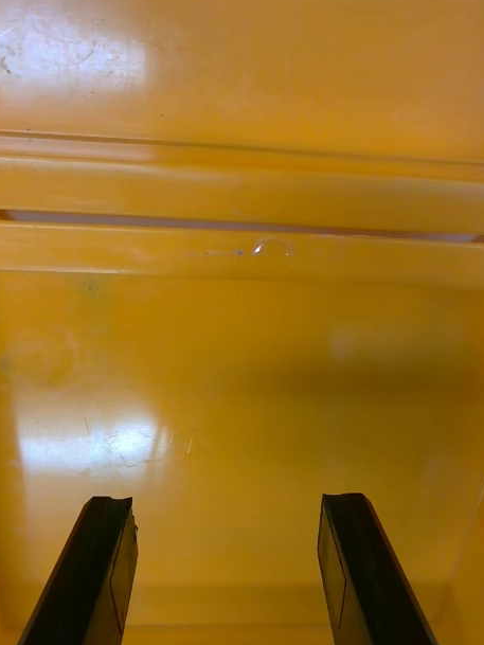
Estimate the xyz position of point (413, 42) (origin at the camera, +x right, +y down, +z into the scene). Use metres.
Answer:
(0.066, -0.108, 0.158)

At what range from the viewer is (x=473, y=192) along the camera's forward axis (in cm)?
11.9

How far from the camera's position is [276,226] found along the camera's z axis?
0.398 feet

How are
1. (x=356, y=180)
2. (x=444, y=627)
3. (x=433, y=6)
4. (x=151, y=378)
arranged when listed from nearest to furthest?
(x=356, y=180), (x=433, y=6), (x=151, y=378), (x=444, y=627)

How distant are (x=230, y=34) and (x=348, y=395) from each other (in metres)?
0.172

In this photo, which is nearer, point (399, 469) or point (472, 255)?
point (472, 255)

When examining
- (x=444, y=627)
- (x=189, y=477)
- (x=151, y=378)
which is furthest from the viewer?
(x=444, y=627)

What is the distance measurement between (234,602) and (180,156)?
28.2 cm

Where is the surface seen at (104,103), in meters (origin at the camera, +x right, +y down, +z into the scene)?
(-0.054, -0.087, 0.160)

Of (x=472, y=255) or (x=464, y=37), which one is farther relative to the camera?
(x=464, y=37)

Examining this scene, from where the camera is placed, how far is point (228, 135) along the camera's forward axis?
167mm

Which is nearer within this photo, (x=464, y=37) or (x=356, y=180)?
(x=356, y=180)

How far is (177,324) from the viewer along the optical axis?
199 millimetres

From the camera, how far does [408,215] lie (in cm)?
12.1

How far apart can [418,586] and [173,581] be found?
0.166 meters

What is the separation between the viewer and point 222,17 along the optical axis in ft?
0.496

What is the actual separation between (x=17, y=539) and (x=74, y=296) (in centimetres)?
16.6

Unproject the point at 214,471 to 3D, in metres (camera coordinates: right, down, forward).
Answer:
(-0.016, 0.084, 0.236)

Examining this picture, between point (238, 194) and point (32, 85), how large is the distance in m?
0.106

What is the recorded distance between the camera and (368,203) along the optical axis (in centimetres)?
11.9

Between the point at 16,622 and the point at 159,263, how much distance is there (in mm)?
297

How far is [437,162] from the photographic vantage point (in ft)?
0.579

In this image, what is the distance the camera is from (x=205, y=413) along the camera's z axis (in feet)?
0.722
